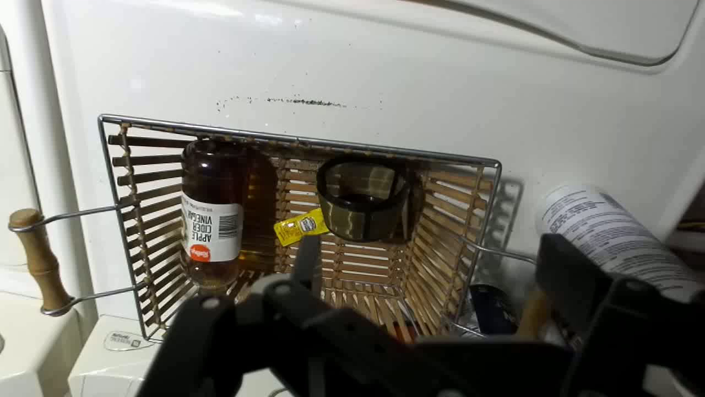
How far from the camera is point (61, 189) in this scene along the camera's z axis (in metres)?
0.454

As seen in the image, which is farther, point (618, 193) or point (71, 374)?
point (71, 374)

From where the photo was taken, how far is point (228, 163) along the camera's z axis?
39.5 centimetres

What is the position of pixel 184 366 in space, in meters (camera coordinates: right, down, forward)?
(-0.036, 0.035, 0.085)

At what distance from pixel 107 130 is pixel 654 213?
58.5 cm

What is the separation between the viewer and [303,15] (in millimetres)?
367

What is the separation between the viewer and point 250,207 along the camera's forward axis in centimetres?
47.0

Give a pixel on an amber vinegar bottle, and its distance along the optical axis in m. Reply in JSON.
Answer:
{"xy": [212, 231], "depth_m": 0.416}

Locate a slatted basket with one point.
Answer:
[300, 143]

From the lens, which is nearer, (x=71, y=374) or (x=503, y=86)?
(x=503, y=86)

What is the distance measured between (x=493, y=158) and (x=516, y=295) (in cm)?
19.2

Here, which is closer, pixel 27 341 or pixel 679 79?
pixel 679 79

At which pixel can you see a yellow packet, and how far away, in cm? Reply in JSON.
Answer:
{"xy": [300, 227], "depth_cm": 46.6}

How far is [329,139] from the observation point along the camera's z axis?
0.414 m

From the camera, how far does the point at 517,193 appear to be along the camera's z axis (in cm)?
44.0

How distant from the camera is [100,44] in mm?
389

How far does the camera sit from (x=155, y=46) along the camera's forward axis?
1.267 feet

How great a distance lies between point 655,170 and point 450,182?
20.9cm

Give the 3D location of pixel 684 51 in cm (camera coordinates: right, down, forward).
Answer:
(29.9, -13.6, 36.7)

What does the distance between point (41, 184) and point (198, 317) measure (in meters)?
0.467

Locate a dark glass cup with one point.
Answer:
[361, 217]
